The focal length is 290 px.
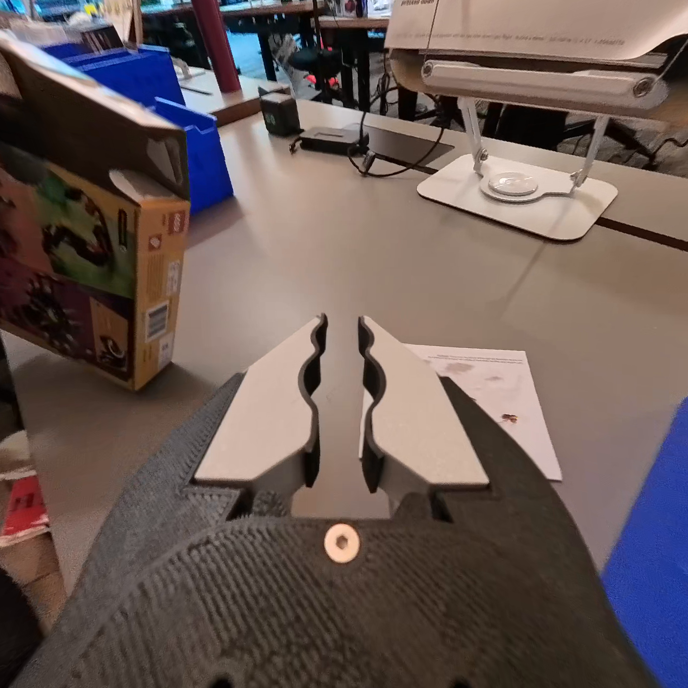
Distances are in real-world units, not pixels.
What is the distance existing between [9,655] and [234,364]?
22.4 cm

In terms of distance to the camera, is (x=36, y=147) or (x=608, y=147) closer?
(x=36, y=147)

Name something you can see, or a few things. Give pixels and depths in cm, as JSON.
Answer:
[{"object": "box", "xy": [93, 260], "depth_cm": 18.2}, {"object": "printed sheet", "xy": [502, 402], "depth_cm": 22.5}]

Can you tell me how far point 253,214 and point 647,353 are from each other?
1.568 feet

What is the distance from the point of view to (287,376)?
93 millimetres

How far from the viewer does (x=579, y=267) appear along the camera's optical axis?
307mm

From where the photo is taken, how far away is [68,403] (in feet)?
0.84

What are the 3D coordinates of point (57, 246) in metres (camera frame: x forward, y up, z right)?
(0.182, 0.061, -0.180)

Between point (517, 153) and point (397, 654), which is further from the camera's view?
point (517, 153)

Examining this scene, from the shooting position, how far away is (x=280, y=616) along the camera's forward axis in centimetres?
4.2

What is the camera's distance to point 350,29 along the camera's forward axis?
1.66m

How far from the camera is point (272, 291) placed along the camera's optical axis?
1.070 feet

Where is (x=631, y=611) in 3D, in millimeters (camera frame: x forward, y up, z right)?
(148, -137, 147)

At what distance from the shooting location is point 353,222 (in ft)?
1.30

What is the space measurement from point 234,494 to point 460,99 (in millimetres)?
443

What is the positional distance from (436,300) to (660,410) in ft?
0.61

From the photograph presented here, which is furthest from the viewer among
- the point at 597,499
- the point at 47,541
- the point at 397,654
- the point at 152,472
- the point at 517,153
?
the point at 517,153

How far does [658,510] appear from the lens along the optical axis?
0.17m
